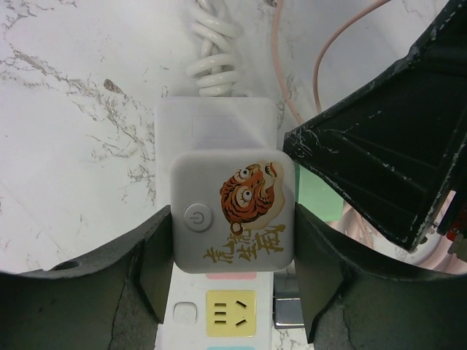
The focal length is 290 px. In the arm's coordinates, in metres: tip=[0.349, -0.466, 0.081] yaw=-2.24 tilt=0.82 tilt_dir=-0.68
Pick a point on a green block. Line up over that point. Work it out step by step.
Green block: pixel (315, 195)
Spot straight below the gripper: (234, 212)
Error right in the image ≈ 0.055 m
Error up in the image ≈ 0.004 m
Image right, in the arm's axes = (cos(yaw), sin(yaw)) = (cos(-2.24), sin(-2.24)) = (-0.620, -0.784)
Image up, in the arm's axes = (-sin(yaw), cos(yaw)) = (0.784, -0.620)
Move = error right * image right + error up * image up = 0.055 * (-0.620, -0.784) + 0.004 * (0.784, -0.620) = (-0.031, -0.046) m
New position = tip + move = (0.349, -0.466) + (-0.031, -0.046) = (0.318, -0.512) m
Length of the move = sqrt((-0.031)^2 + (-0.046)^2) = 0.055 m
Lined up before moving (within 0.02 m)? 0.055 >= 0.02, so no
